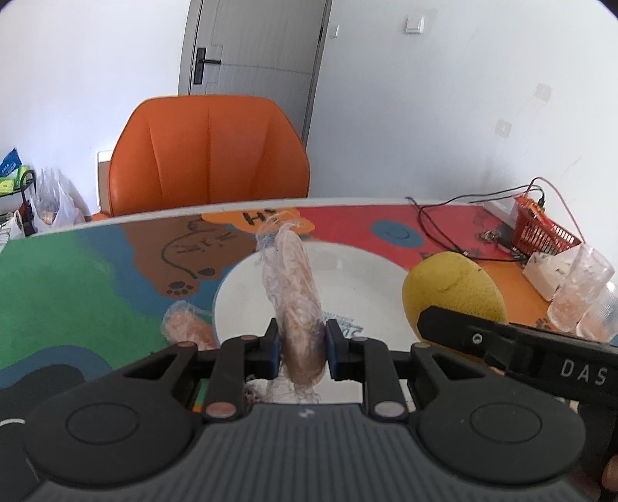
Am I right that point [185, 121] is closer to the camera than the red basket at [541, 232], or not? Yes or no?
no
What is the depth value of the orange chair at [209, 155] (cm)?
I'd estimate 64.1 cm.
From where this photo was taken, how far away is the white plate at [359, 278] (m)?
0.300 m.
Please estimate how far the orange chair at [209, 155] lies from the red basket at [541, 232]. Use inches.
31.2 in
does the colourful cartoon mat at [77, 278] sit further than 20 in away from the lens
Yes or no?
no
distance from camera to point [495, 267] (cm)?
Roughly 42.5 cm from the viewpoint.
